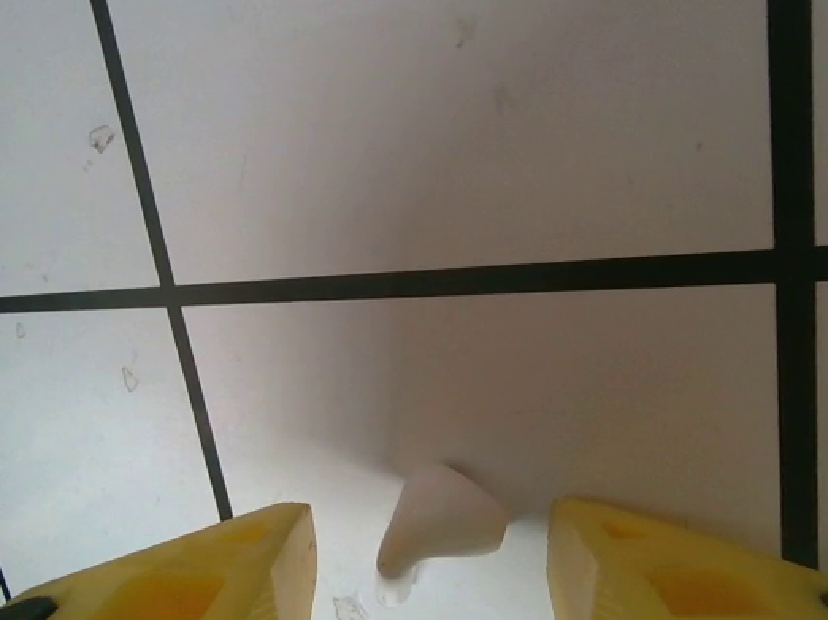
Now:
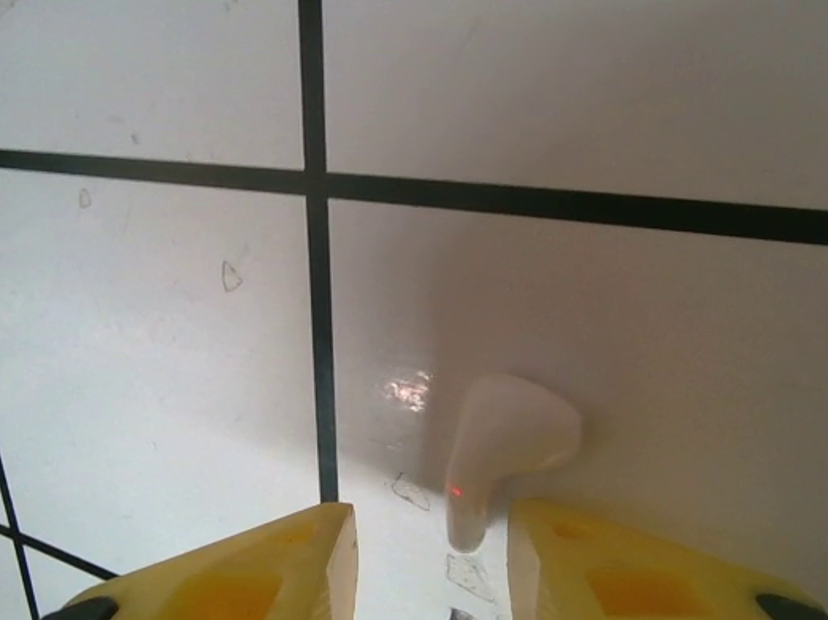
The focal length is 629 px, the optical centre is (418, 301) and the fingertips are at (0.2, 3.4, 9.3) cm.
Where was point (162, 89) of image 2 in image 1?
[55, 237]
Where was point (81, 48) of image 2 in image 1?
out of view
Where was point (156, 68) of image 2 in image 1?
[49, 222]
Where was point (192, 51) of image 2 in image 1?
[70, 206]
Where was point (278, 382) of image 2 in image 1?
[180, 464]
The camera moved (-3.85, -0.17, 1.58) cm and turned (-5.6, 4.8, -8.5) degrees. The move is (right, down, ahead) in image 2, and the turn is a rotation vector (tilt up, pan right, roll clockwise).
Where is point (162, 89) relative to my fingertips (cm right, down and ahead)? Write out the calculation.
Match in image 1: (55, 237)
Lens distortion: small
Without the rotation = (55, 237) rotated by (5.6, -4.8, 8.5) degrees = (-8, 108)
Disparity in x = -8 - 162 = -170 px
Pixels from centre = -8 - 418 = -426 px
Depth = (focal length · move right - pixels from centre · move ahead) / disparity = (629 · (-3.85) - (-426) · 1.58) / (-170) = (-2421.65 - (-673.08)) / (-170) = -1748.57 / (-170) = 10.3 cm
Right of the camera = (x - centre x) · depth / focal length = (162 - 418) · 10.3 / 629 = -4.2 cm
Down from the camera = (y - centre y) · depth / focal length = (89 - 301) · 10.3 / 629 = -3.5 cm
Offset = (right, down, depth) - fingertips = (-4.2, -3.5, 10.3) - (0.2, 3.4, 9.3) = (-4.4, -6.9, 1.0) cm
Between the fingers? no
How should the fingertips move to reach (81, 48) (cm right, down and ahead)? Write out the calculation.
Match in image 1: out of view, so can't triangulate
Depth by eye ≈ 10.6 cm
Right of the camera = (x - centre x) · depth / focal length = (81 - 418) · 10.6 / 629 = -5.7 cm
Down from the camera = (y - centre y) · depth / focal length = (48 - 301) · 10.6 / 629 = -4.3 cm
Offset = (right, down, depth) - fingertips = (-5.7, -4.3, 10.6) - (0.2, 3.4, 9.3) = (-5.9, -7.7, 1.3) cm
Between the fingers? no
